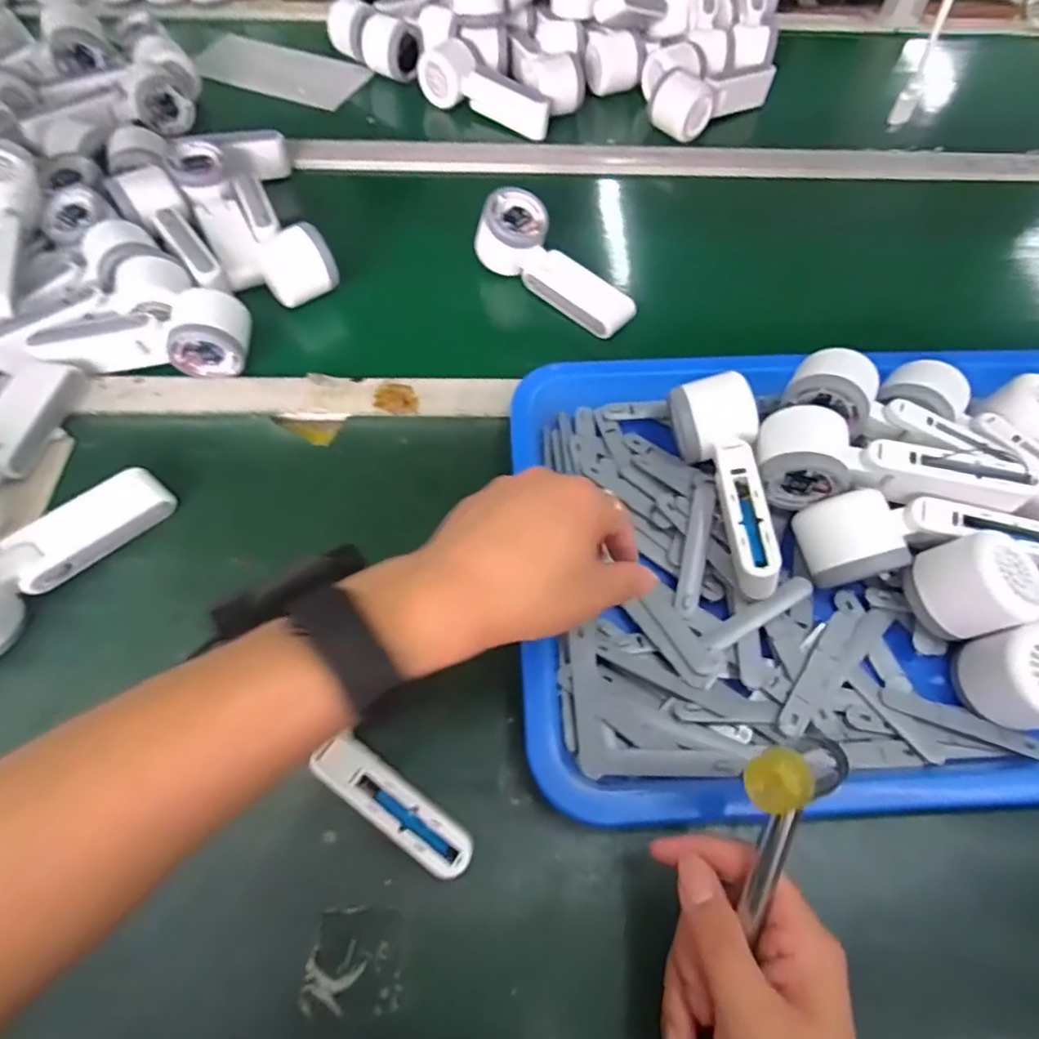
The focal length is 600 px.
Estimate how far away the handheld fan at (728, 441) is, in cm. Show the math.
Opposite edges: (705, 378), (761, 601)
True span ≈ 15.8 cm
Span in pixels = sqrt((761 - 705)^2 + (601 - 378)^2) = 230 px
Depth = focal length * true span / span in pixels = 600 * 15.8 / 230 = 41.2 cm
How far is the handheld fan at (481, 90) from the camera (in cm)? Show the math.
Opposite edges: (421, 55), (544, 139)
True span ≈ 17.1 cm
Span in pixels = sqrt((544 - 421)^2 + (139 - 55)^2) = 149 px
Depth = focal length * true span / span in pixels = 600 * 17.1 / 149 = 68.9 cm
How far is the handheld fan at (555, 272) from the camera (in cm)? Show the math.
Opposite edges: (484, 203), (610, 339)
True span ≈ 17.0 cm
Span in pixels = sqrt((610 - 484)^2 + (339 - 203)^2) = 185 px
Depth = focal length * true span / span in pixels = 600 * 17.0 / 185 = 55.1 cm
